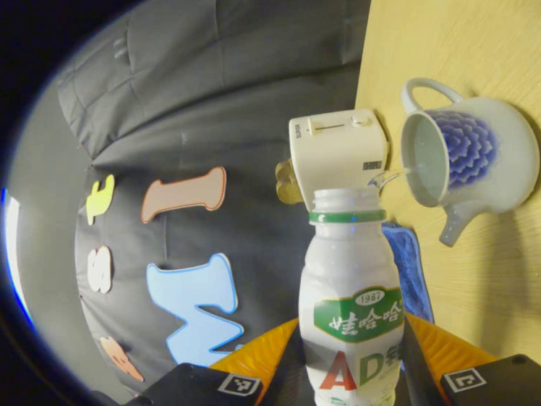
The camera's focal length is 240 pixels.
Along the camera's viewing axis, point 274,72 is 673 millimetres out.
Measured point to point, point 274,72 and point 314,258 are 774 millimetres apart.
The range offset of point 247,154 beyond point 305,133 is 271 millimetres.
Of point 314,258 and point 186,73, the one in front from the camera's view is point 314,258.
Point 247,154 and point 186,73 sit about 456 millimetres from each other.
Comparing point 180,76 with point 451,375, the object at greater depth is point 180,76.
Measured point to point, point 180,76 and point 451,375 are 985 millimetres apart.
